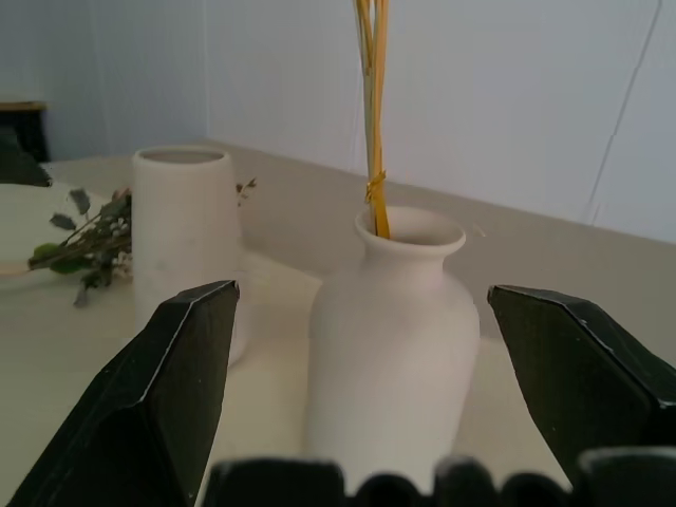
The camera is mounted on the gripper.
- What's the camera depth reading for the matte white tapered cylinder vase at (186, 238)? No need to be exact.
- Roughly 244 mm
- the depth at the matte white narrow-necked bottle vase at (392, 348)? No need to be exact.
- Roughly 170 mm
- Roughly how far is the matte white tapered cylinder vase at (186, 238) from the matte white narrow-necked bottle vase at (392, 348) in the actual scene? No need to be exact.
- Roughly 141 mm
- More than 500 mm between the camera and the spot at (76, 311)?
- No
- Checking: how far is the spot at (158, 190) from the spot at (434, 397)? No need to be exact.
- Roughly 179 mm
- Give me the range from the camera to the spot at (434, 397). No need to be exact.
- Roughly 178 mm
